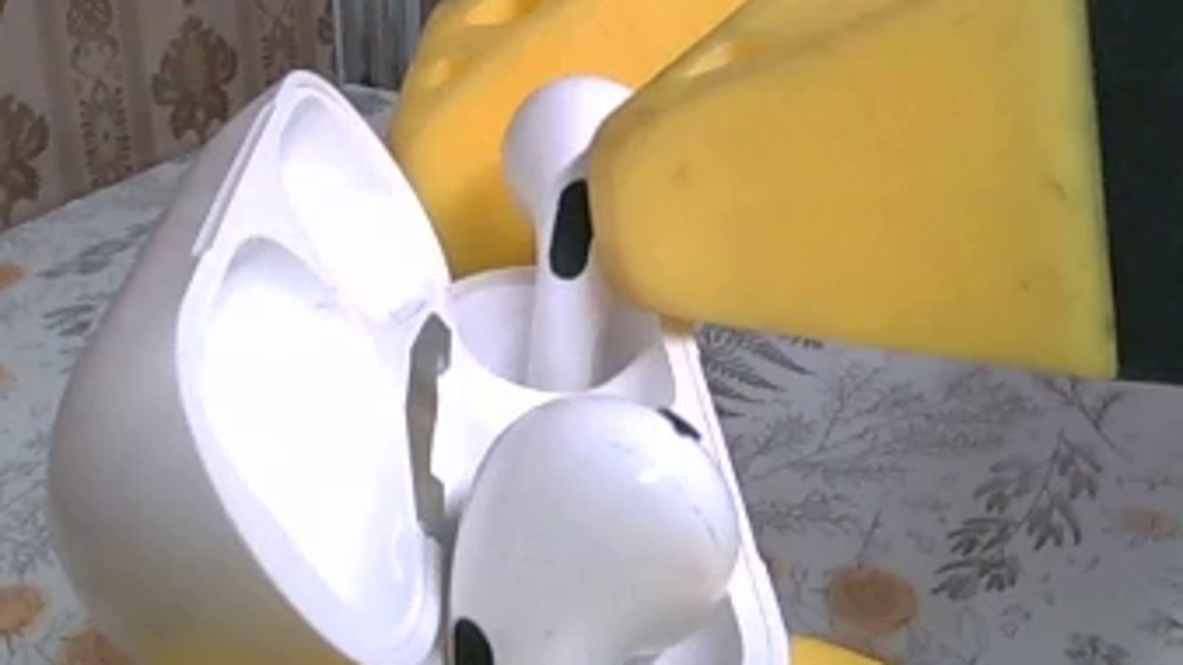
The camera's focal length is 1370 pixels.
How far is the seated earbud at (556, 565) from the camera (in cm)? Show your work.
True span ≈ 1.5 cm
Edge pixels: (453, 565), (733, 565)
Span in pixels = 733 − 453 = 280 px
Depth = focal length × true span ÷ span in pixels = 1370 × 1.5 ÷ 280 = 7.3 cm
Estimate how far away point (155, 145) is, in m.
0.776
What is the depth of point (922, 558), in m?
0.427
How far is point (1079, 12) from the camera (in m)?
0.097
